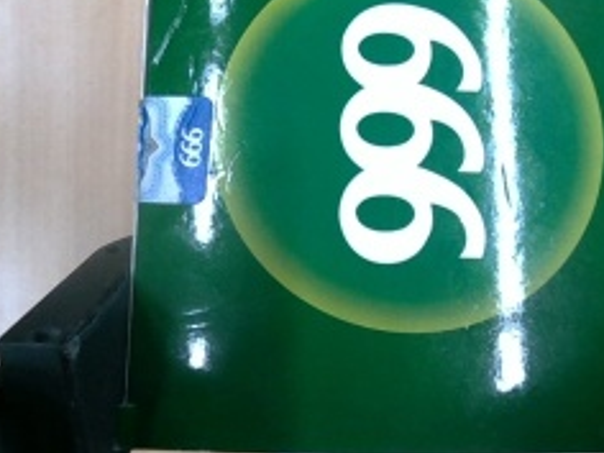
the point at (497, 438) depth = 77 mm
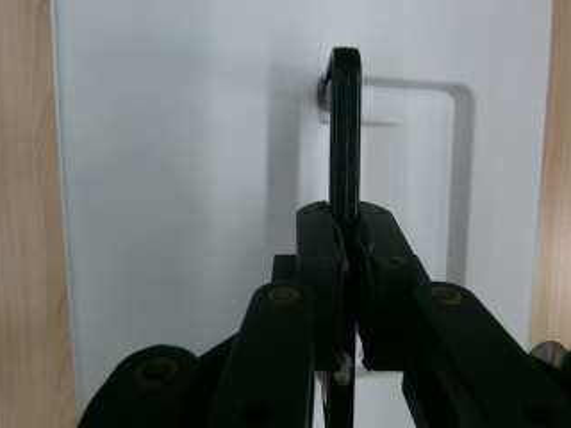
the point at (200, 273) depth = 282 mm
